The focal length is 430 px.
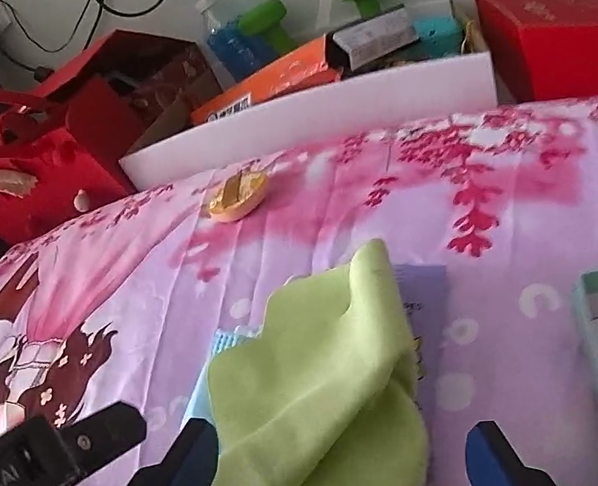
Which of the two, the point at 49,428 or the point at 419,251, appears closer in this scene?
the point at 49,428

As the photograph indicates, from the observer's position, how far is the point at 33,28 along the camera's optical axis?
0.665 metres

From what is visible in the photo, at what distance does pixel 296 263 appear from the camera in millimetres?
265

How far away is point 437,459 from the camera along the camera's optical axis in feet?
0.469

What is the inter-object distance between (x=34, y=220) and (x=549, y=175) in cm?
63.0

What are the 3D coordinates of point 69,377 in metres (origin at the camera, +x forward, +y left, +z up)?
(0.268, 0.167, -0.089)

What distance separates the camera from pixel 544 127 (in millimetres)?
279

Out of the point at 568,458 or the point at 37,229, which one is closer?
the point at 568,458

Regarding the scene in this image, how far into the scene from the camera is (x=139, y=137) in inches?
20.68

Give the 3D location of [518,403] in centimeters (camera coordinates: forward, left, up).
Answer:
(14.6, -8.6, -6.1)

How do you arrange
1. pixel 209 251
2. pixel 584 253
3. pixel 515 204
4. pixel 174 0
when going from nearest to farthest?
pixel 584 253
pixel 515 204
pixel 209 251
pixel 174 0

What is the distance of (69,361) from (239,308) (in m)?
0.147

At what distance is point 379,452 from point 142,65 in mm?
711

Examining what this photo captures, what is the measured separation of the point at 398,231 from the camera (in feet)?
0.825

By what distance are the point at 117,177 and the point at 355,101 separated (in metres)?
0.288

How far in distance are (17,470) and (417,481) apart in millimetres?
119

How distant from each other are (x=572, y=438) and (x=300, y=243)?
0.196 metres

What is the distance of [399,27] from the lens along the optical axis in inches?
17.48

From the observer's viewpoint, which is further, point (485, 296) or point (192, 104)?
point (192, 104)

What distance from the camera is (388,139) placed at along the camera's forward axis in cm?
34.3

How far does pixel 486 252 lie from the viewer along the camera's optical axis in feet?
0.699

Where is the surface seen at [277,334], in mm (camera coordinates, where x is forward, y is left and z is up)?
(178, 9, -38)

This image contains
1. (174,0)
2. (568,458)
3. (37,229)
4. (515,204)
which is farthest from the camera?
(174,0)
